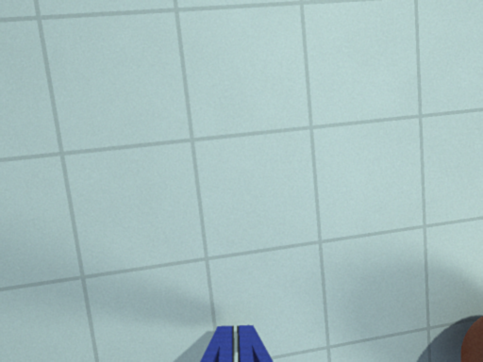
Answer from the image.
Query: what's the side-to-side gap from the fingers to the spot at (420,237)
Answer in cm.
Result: right by 6.4 cm
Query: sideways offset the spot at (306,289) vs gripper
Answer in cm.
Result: right by 2.4 cm
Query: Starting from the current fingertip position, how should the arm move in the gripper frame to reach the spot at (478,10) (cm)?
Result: right by 8.1 cm, up by 10.1 cm and forward by 2.0 cm
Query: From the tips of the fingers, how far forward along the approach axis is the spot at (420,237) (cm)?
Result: 1.5 cm
